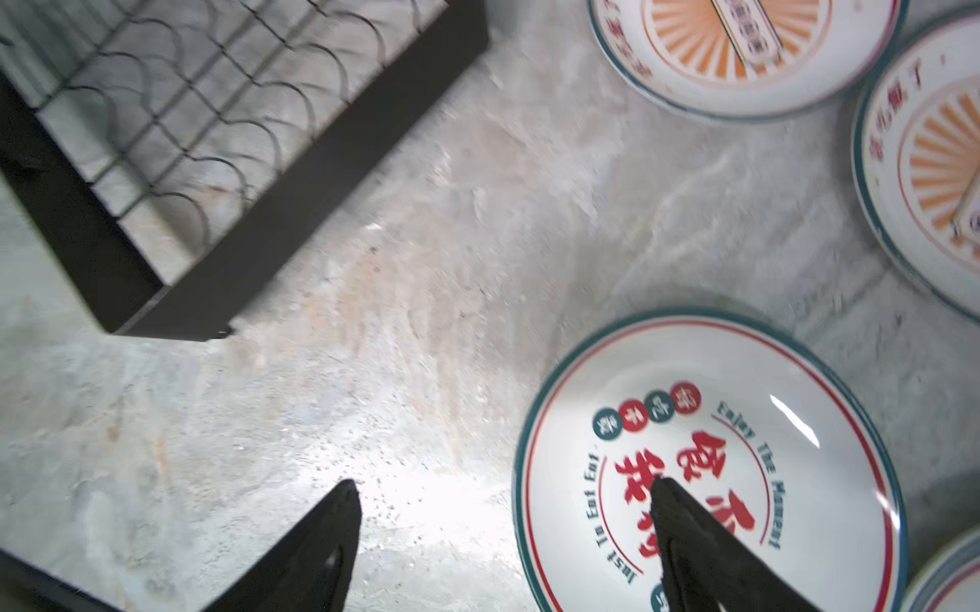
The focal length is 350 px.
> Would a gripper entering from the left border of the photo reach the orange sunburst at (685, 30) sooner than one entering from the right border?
no
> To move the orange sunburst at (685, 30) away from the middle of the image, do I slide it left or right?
right
